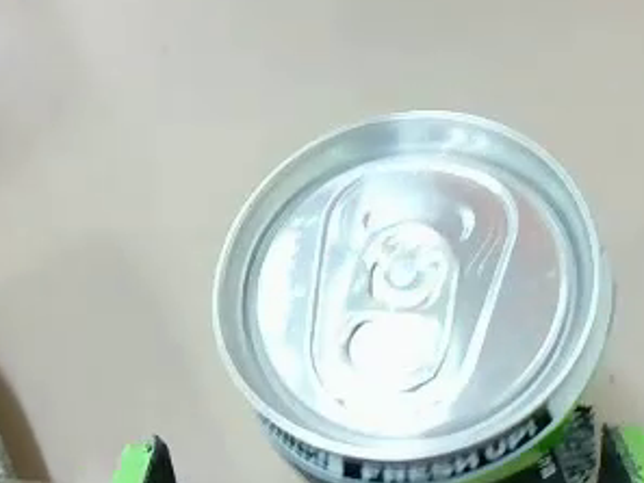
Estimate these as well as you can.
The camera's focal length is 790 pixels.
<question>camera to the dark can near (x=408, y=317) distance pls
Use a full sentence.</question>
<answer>The dark can near (x=408, y=317) appears at a camera distance of 4.1 inches.</answer>
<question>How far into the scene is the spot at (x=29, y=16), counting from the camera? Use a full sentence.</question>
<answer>Relative to the camera, the spot at (x=29, y=16) sits at a depth of 13.8 inches.</answer>
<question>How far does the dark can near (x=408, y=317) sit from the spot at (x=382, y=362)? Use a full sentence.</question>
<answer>The direct distance between the spot at (x=382, y=362) and the dark can near (x=408, y=317) works out to 0.3 inches.</answer>
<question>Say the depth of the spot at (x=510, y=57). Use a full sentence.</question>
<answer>Measured from the camera, the spot at (x=510, y=57) is 10.5 inches away.</answer>
